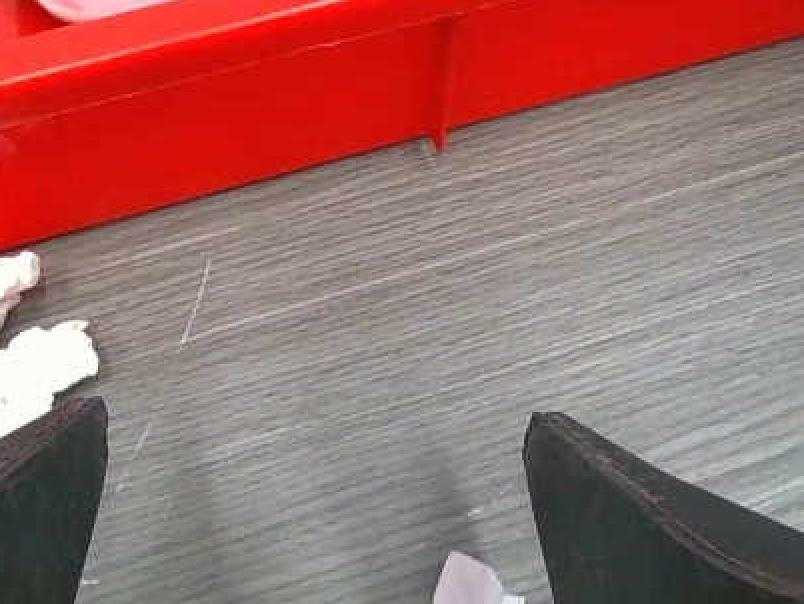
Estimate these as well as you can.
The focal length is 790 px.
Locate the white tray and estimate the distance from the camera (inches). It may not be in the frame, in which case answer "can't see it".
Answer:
can't see it
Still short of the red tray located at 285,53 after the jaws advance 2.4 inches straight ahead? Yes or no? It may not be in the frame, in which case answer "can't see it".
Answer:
Yes
